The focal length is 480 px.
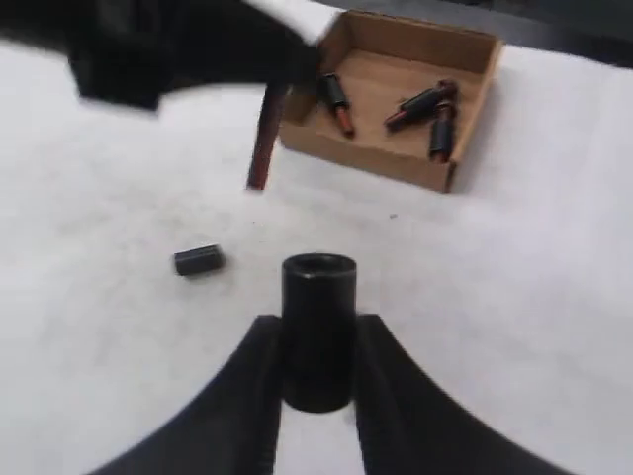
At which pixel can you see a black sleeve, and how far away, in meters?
(318, 327), 0.104 meters

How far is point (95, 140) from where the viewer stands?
1.522 feet

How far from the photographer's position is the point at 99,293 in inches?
14.59

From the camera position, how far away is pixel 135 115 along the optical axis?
0.479 meters

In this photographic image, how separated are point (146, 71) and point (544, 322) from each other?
289 mm

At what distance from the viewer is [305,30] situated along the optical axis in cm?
52.9

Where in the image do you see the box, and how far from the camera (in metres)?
(396, 157), 0.365 metres

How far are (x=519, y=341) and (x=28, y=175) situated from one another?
0.432 meters

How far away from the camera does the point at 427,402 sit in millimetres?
79

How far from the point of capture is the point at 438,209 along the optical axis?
0.383 m

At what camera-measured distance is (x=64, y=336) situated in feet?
1.159

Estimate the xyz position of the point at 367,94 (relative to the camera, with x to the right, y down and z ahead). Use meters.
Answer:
(0.049, -0.116, 0.463)

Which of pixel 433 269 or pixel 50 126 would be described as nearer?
pixel 433 269

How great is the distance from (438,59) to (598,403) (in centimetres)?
31.3

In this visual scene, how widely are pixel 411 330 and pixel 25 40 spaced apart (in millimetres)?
271

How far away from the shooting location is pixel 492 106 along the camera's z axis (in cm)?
44.0

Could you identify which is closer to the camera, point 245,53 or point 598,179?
point 245,53

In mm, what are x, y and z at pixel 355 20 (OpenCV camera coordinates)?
(38, -189, 469)

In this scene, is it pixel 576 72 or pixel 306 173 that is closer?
pixel 306 173
